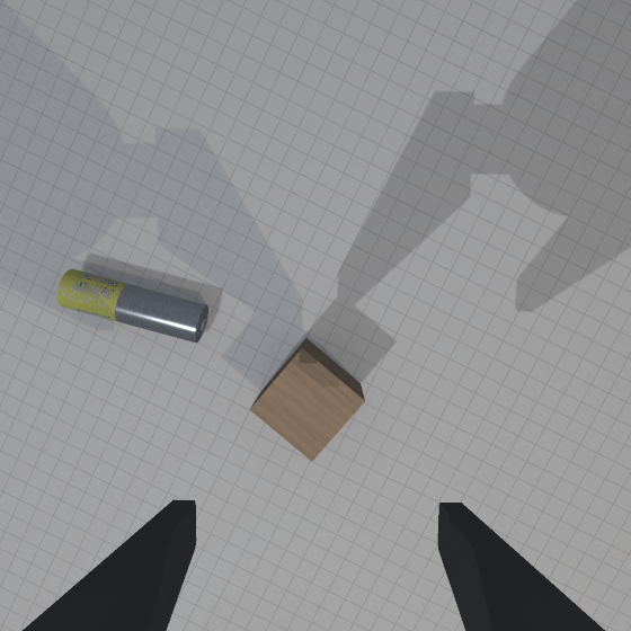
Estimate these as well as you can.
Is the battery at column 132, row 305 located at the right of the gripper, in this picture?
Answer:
nope
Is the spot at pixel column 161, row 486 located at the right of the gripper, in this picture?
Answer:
nope
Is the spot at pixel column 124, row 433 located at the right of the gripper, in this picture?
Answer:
nope
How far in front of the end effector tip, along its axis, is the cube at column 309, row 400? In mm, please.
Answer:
approximately 67 mm
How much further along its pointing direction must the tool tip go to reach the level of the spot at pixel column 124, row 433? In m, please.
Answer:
approximately 0.103 m
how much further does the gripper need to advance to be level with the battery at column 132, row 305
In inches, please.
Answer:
approximately 3.4 in
